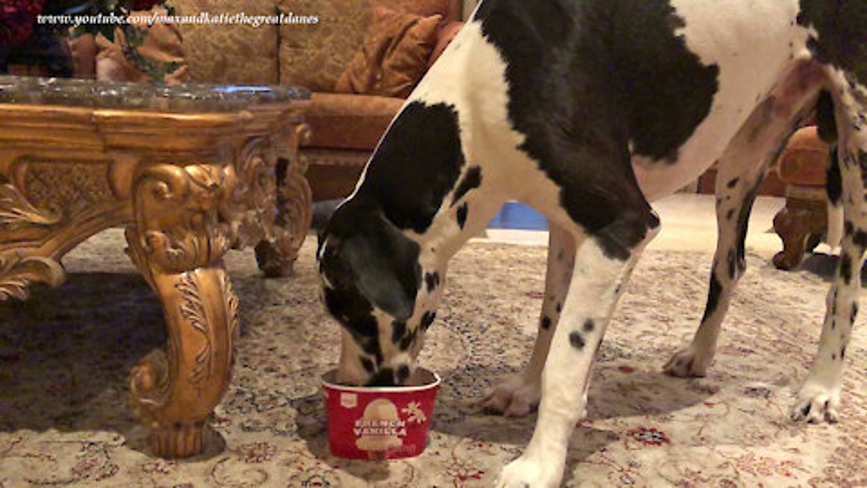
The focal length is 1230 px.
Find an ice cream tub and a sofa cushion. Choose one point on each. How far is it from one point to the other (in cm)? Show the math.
Ice cream tub: at (380, 418), depth: about 181.3 cm
Sofa cushion: at (391, 55), depth: about 363.5 cm
Difference in the image plane: about 81.9 cm
Depth difference = 363.5 - 181.3 = 182.2 cm
Distance = sqrt(difference in the image plane^2 + depth difference^2) = sqrt(81.9^2 + 182.2^2) = 199.8 cm
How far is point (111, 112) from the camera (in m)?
1.722
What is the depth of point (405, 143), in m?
1.778
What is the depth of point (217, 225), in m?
1.801
